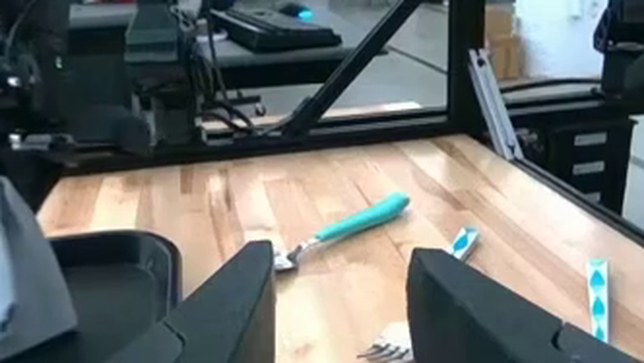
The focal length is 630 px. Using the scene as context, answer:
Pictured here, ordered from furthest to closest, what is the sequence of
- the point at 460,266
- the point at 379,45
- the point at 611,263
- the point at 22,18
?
the point at 379,45, the point at 611,263, the point at 22,18, the point at 460,266

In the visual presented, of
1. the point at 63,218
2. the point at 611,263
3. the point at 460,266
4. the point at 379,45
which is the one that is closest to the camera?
the point at 460,266

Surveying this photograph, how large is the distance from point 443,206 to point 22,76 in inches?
15.27

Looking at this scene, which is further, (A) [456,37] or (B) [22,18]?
(A) [456,37]

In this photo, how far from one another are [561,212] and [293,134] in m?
0.319

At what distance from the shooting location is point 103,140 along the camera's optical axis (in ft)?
1.332

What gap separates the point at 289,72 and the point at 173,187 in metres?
0.447

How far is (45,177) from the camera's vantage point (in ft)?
1.454

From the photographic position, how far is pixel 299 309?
0.448 m

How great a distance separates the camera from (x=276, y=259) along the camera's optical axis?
500 mm

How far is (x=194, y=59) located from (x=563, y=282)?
1.499ft

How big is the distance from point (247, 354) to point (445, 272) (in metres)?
0.034

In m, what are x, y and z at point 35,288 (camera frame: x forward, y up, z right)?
(0.417, -0.072, -0.195)

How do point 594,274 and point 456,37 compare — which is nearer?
point 594,274

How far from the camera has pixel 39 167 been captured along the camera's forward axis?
42.8cm

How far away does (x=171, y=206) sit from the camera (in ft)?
2.030

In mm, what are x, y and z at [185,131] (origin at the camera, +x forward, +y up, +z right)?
(740, 60, -164)

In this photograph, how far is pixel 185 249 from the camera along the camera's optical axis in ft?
1.756

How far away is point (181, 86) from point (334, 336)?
0.408 m

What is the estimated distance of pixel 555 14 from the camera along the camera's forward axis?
3886 mm

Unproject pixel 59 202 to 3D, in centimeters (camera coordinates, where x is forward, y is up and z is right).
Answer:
(63.6, -2.2, -27.3)

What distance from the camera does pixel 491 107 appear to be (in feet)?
2.527
